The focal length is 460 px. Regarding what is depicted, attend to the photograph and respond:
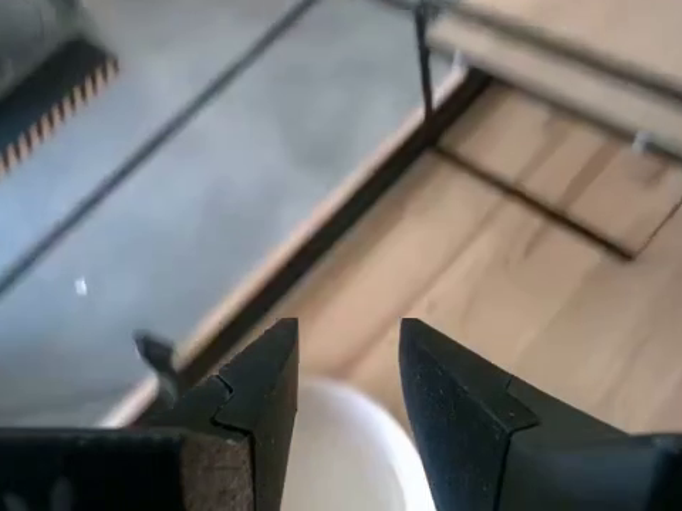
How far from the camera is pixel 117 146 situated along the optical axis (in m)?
1.869

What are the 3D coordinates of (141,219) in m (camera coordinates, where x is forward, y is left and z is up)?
(1.672, 0.746, 0.136)

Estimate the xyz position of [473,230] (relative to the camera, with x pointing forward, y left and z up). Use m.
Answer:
(0.430, -0.121, 0.023)

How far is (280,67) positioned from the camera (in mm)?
1859

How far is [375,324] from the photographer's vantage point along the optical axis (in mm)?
410

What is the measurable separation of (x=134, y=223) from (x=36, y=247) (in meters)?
0.440

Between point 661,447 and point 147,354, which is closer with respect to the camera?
point 661,447

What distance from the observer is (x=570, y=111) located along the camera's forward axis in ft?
0.975

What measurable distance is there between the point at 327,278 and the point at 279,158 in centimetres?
129.0

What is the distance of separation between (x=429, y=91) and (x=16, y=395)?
169.4cm

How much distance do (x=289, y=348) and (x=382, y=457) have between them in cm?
30.8

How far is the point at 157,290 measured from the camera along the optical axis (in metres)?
1.523

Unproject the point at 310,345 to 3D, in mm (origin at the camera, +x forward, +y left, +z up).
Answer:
(414, 28, -81)

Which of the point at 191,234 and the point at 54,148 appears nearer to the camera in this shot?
the point at 191,234

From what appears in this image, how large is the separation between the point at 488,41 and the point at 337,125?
1393 millimetres

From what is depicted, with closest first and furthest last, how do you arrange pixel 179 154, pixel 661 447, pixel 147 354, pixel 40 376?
pixel 661 447 < pixel 147 354 < pixel 40 376 < pixel 179 154

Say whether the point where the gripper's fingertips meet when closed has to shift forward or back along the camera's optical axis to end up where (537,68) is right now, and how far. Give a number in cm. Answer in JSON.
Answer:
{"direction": "forward", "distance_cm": 18.8}

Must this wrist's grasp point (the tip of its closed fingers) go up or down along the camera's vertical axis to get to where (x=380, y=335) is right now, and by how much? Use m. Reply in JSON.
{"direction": "down", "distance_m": 0.050}

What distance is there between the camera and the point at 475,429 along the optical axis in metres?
0.069

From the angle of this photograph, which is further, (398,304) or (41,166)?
(41,166)

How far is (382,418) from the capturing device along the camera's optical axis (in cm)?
34.8

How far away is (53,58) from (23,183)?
2.545 feet

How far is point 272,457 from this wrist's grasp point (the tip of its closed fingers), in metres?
0.044

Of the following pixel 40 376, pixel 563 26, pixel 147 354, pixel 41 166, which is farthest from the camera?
pixel 41 166

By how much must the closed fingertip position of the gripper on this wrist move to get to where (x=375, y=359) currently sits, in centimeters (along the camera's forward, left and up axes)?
(28.7, -2.6, -7.0)

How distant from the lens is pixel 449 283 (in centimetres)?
41.3

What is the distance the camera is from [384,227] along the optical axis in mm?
450
